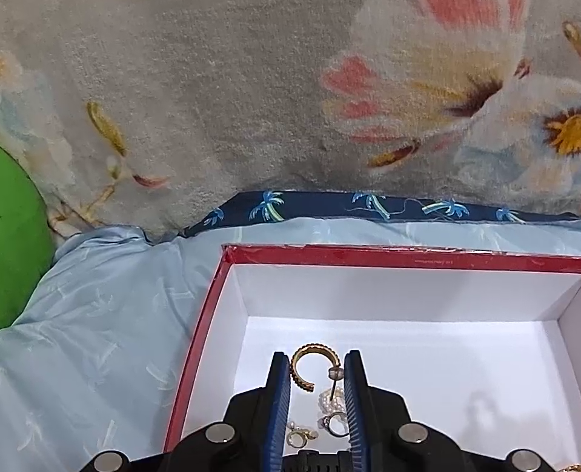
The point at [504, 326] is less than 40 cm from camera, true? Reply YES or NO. YES.
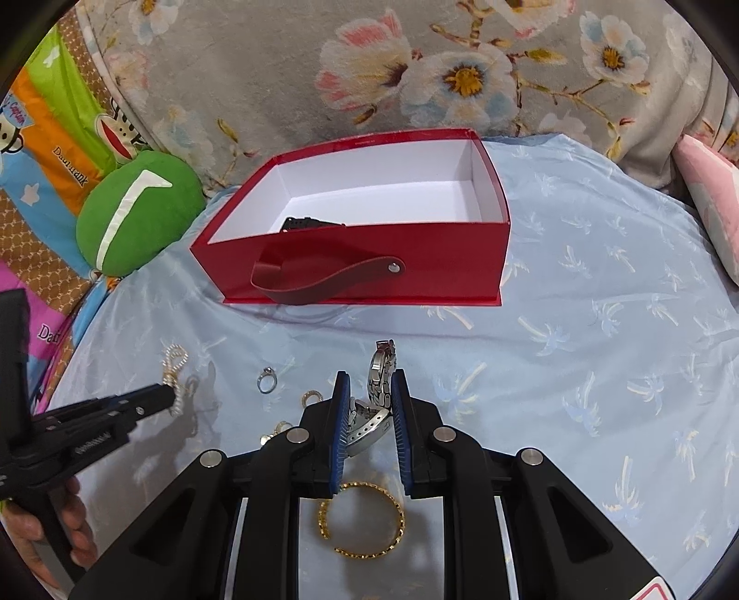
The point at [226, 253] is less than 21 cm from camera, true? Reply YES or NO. NO.
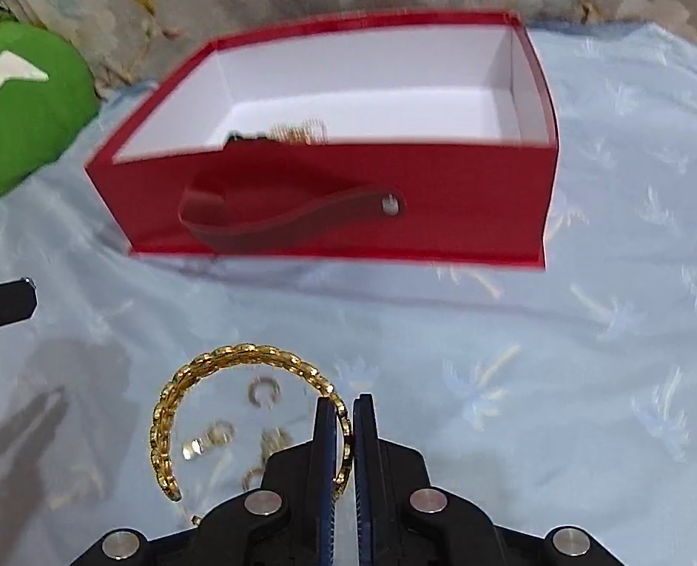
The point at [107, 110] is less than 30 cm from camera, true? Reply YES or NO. NO.
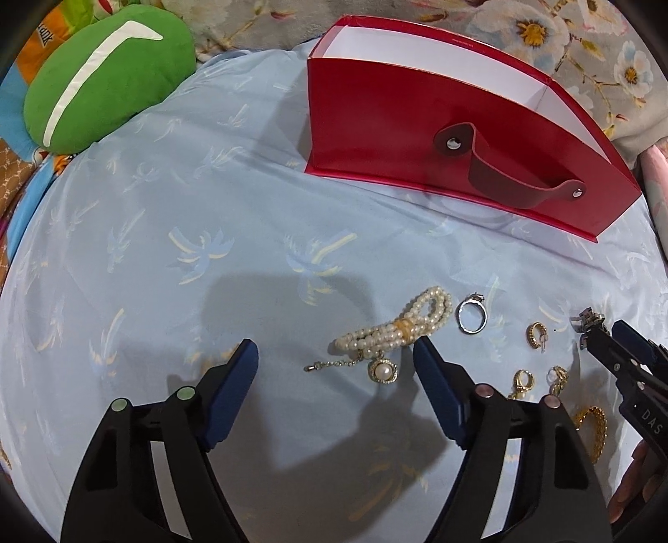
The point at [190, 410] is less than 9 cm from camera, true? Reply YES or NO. YES.
